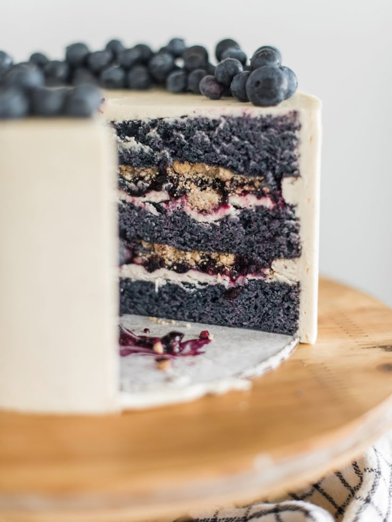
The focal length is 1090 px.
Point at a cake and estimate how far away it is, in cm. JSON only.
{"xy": [219, 210], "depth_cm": 46.4}
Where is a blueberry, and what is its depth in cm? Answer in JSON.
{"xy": [267, 86], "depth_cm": 43.6}
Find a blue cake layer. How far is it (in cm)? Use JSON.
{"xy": [216, 142], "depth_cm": 45.2}
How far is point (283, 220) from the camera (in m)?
0.45
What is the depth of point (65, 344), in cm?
37.8
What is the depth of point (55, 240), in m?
0.37
